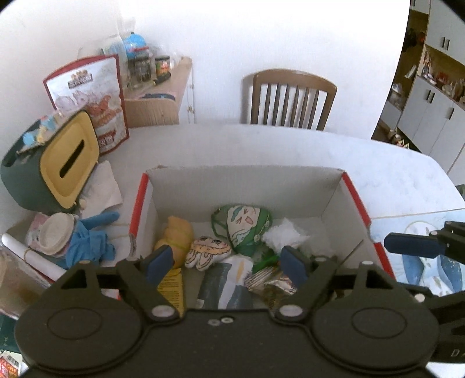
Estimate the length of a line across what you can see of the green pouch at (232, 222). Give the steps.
True size ≈ 7.5 cm
Opposite edges: (213, 213), (261, 235)
Size in the image = √((261 − 213)² + (235 − 213)²) = 53 px
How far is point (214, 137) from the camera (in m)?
0.483
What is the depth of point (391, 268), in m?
0.174
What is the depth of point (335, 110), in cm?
111.4
